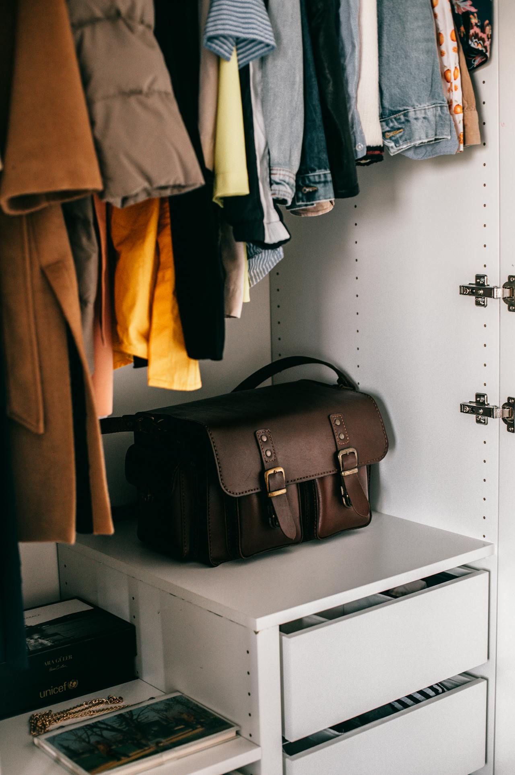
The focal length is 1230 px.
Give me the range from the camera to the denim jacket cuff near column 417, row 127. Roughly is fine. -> Around 160 centimeters.
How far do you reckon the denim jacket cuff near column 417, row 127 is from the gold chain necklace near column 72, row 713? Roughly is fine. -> Around 89 centimeters.
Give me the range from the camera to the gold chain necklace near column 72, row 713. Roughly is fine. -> Around 161 centimeters.
